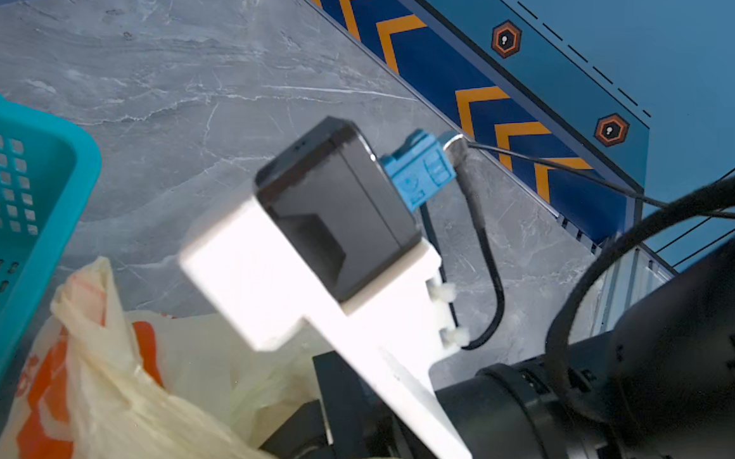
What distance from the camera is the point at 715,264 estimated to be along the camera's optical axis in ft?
0.328

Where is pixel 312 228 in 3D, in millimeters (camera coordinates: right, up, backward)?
(-11, 0, -92)

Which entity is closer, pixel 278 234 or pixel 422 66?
pixel 278 234

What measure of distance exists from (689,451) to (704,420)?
0.044 ft

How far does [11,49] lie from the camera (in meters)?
0.446

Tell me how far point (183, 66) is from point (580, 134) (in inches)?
21.34

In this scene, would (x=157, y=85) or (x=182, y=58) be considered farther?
(x=182, y=58)

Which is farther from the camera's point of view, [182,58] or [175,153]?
[182,58]

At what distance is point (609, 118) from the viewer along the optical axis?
23.88 inches

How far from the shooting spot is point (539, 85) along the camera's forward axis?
2.090ft

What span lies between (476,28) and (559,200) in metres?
0.287

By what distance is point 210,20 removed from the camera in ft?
1.893

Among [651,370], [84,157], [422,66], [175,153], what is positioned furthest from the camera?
[422,66]

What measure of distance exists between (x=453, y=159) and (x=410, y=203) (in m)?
0.016

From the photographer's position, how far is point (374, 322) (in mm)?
101

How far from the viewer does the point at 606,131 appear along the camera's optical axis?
616 millimetres

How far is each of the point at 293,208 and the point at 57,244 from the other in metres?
0.227

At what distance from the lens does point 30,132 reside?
11.46 inches

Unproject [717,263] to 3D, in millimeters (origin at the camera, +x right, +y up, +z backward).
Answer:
(88, -8, -100)

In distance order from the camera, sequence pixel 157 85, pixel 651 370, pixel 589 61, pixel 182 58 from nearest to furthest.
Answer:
1. pixel 651 370
2. pixel 157 85
3. pixel 182 58
4. pixel 589 61

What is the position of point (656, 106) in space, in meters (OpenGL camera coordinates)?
(0.393, 0.154, -0.568)

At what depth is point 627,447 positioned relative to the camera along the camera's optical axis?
127mm

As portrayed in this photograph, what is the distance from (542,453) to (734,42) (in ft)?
1.961
